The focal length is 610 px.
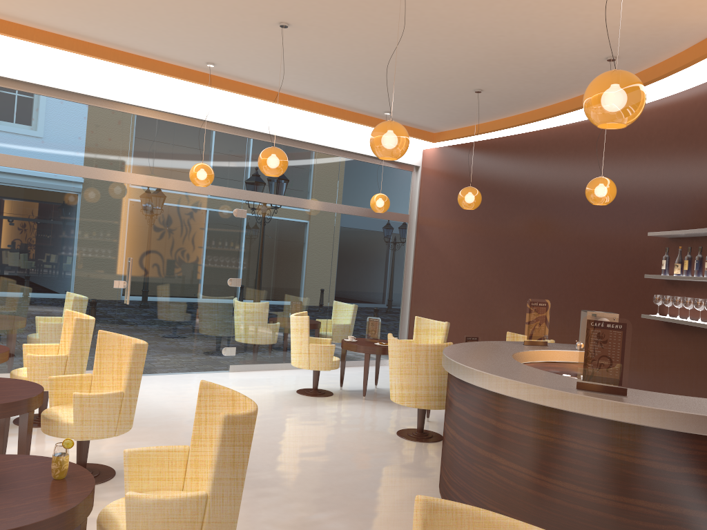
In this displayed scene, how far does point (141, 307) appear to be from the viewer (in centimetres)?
806

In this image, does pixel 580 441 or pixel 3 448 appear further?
pixel 3 448

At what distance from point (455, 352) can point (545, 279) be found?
169 inches

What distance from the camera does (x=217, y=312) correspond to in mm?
8701

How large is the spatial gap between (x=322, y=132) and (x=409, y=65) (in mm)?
2773

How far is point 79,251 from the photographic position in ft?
24.9

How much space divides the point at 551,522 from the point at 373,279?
712 cm

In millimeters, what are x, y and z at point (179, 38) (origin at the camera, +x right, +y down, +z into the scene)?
(-1897, -2470, 6689)

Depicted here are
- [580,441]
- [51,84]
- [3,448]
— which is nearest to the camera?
[580,441]

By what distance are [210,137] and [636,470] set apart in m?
6.98

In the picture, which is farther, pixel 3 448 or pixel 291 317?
pixel 291 317

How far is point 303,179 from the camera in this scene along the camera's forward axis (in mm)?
9423

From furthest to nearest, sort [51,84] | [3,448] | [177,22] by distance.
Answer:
[51,84], [177,22], [3,448]

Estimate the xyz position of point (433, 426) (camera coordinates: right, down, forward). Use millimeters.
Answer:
(876, 1762, 6665)

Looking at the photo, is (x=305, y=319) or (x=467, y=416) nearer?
(x=467, y=416)

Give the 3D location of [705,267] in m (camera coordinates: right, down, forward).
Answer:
(3.27, 0.02, 5.70)

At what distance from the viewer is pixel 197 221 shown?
846 centimetres

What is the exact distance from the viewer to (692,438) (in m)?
3.03

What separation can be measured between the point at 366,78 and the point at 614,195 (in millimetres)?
3263

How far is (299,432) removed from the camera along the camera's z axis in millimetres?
6037

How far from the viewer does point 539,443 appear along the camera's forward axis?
343cm

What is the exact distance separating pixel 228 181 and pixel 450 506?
743 cm

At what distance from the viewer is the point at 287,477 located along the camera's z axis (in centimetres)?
475
